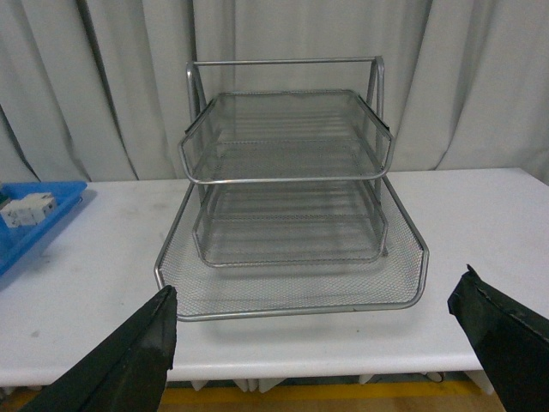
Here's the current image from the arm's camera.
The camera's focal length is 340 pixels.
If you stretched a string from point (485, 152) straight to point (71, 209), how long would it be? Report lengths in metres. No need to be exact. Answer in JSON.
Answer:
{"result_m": 0.87}
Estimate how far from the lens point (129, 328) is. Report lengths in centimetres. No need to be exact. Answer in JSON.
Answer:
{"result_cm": 8}
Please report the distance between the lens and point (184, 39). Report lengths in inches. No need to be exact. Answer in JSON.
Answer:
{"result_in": 24}
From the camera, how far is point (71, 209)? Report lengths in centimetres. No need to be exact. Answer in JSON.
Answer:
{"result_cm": 67}
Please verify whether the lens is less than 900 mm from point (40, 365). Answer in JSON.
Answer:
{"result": true}
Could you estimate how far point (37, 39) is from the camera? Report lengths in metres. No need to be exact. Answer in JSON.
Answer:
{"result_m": 0.59}
